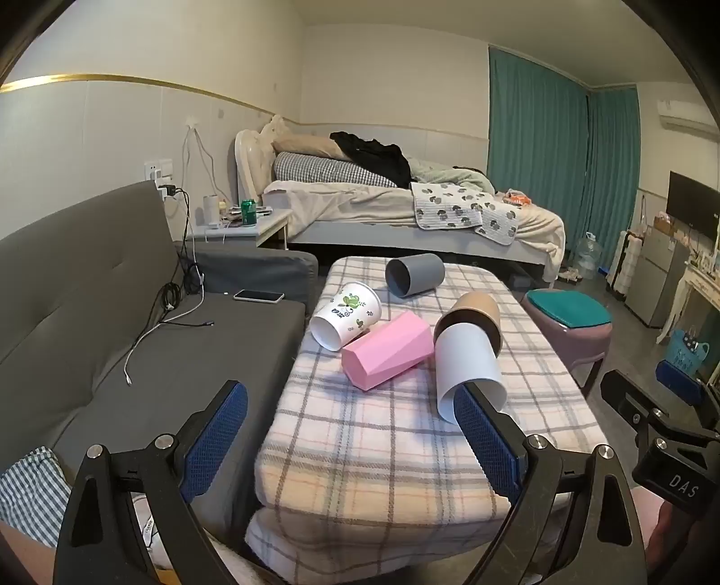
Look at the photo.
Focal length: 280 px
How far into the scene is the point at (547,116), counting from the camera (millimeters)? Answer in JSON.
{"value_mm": 2055}

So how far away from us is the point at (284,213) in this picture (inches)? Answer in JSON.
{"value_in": 53.5}

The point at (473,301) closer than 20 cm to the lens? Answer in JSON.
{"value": false}

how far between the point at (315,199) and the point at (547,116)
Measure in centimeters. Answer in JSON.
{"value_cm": 311.6}

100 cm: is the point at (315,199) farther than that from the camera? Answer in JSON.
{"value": true}

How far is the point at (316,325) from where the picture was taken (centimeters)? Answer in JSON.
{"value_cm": 35.5}

